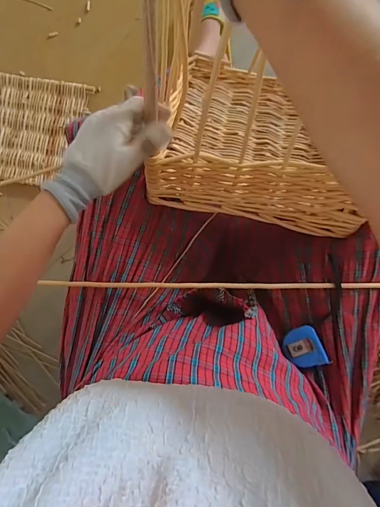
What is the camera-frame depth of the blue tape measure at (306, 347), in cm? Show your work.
Edge pixels: (293, 329), (312, 368)
True size parallel to the image plane: about 6.0 cm
Size in the image = sqrt((312 - 293)^2 + (368 - 329)^2) = 43 px
Focal length: about 330 px
Distance from the camera = focal length * true size / size in the image = 330 * 6.0 / 43 = 46.0 cm
